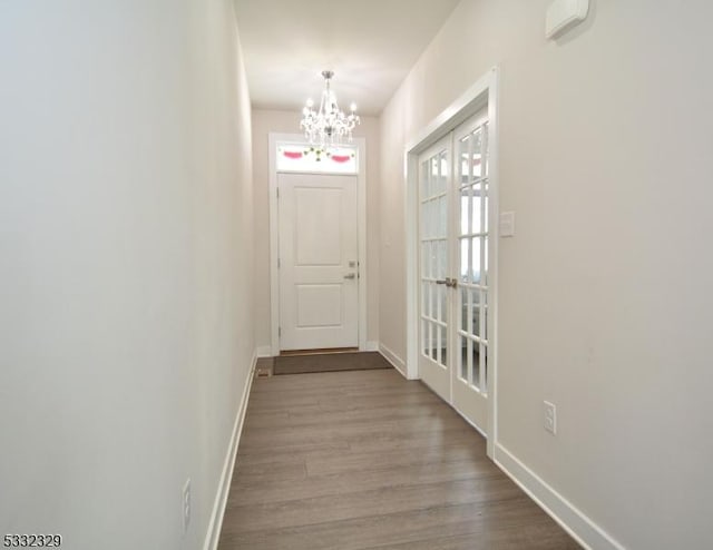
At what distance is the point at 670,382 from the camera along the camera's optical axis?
1.17m

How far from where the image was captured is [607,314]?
1.39 m

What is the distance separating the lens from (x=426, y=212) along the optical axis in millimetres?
3303

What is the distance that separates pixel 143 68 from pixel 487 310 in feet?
6.63

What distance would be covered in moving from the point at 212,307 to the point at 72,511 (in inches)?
40.7

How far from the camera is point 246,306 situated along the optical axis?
3.32m

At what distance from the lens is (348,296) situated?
15.0 feet

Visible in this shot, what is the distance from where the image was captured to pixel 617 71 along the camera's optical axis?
4.34 feet

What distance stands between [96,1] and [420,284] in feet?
9.89

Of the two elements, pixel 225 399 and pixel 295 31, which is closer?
pixel 225 399

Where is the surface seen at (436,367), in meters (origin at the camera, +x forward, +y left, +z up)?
(3.13, -0.66, -0.77)

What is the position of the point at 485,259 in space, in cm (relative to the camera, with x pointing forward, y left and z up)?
(236, -80, 9)

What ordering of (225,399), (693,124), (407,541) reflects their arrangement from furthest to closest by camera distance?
1. (225,399)
2. (407,541)
3. (693,124)

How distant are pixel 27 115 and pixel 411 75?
340cm

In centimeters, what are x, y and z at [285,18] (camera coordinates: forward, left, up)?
(262, 49, 178)

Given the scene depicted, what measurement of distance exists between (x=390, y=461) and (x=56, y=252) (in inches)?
78.3

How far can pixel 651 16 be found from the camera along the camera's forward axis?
1205 millimetres

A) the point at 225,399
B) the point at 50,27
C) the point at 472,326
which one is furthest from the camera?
the point at 472,326

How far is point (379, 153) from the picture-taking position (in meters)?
4.46

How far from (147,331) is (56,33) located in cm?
55

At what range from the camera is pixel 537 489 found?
1.75 metres

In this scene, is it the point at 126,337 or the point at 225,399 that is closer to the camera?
the point at 126,337

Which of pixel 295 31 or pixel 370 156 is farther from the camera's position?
pixel 370 156
